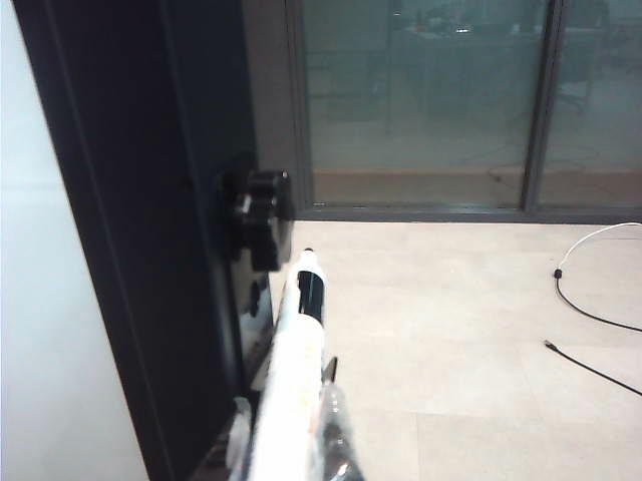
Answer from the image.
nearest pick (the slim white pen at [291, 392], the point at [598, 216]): the slim white pen at [291, 392]
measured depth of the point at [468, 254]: 1.99 m
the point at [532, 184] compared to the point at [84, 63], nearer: the point at [84, 63]
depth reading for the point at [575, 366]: 1.33 m
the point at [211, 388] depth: 0.10 m
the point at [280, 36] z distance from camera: 2.01 m
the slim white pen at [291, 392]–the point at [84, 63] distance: 0.08 m
